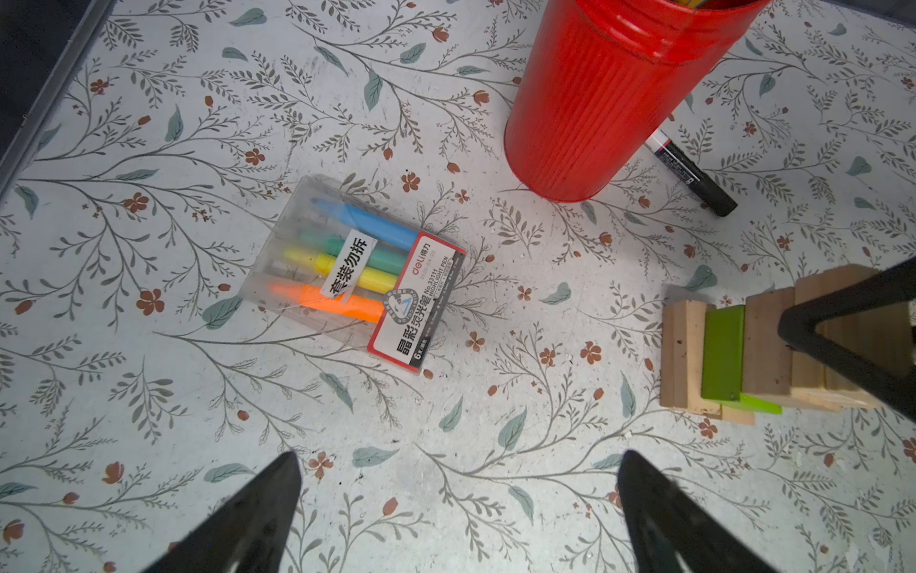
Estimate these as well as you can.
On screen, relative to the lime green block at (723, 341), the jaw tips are lower.
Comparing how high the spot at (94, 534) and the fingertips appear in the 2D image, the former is lower.
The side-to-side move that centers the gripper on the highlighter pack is 7.5 centimeters to the left.
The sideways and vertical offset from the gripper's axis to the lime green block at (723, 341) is 18.3 centimeters to the right and 4.2 centimeters down.
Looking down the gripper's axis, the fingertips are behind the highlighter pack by 15.2 centimeters.
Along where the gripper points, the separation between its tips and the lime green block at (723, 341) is 11.7 centimeters.
